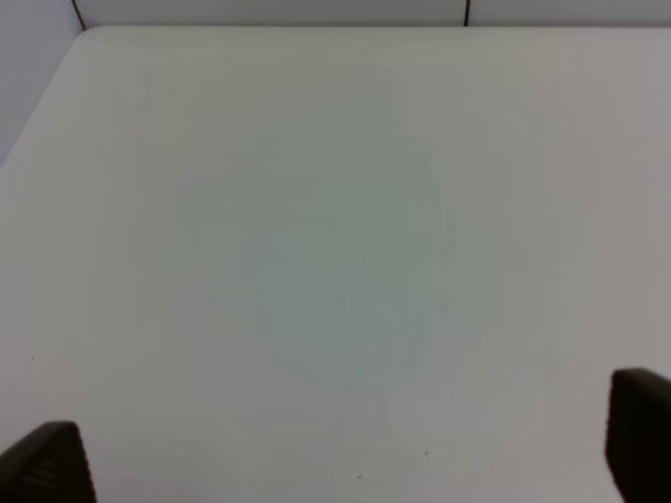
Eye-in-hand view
The point at (4, 421) sits 364 mm from the camera.
In camera coordinates, the point at (33, 183) has a depth of 499 mm.
The point at (367, 58) lies at roughly 603 mm from the camera.
A string stretched from the point at (209, 260) to the point at (513, 111) would measure 289 mm.
